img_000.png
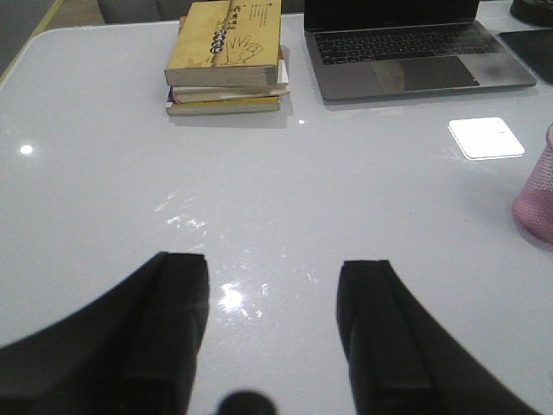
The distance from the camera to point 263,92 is 0.572 m.
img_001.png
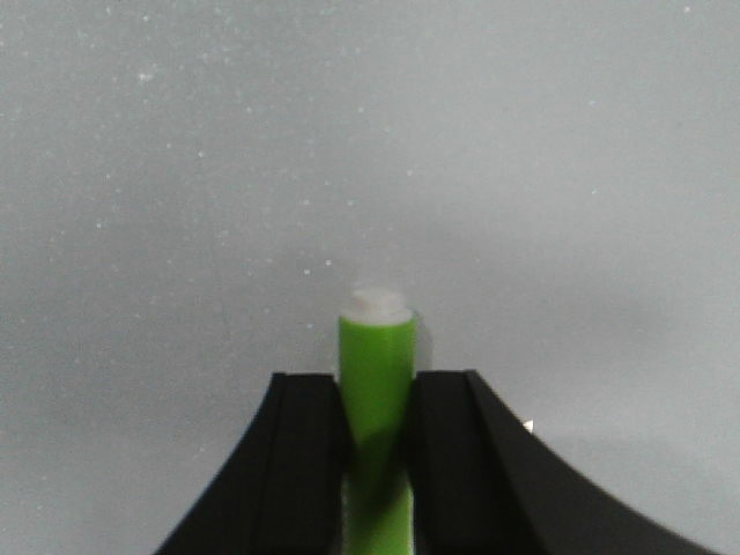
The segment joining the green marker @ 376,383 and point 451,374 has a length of 0.015 m.
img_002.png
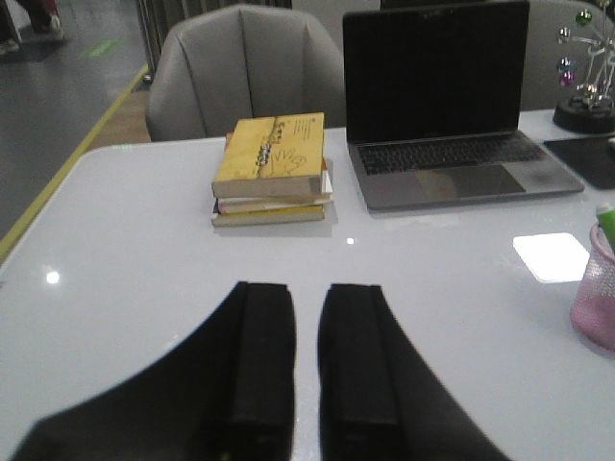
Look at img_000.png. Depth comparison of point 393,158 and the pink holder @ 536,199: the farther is point 393,158.
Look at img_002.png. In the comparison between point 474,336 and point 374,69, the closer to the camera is point 474,336.
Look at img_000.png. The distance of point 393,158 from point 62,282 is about 0.376 m.
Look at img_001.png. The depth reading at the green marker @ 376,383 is 0.108 m.
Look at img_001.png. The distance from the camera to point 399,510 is 0.114 m.
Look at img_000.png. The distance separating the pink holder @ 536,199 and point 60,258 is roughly 0.464 m.
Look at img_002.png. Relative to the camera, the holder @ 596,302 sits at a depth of 0.434 m.
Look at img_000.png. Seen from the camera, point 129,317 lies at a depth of 0.083 m.
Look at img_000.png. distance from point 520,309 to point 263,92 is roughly 0.384 m
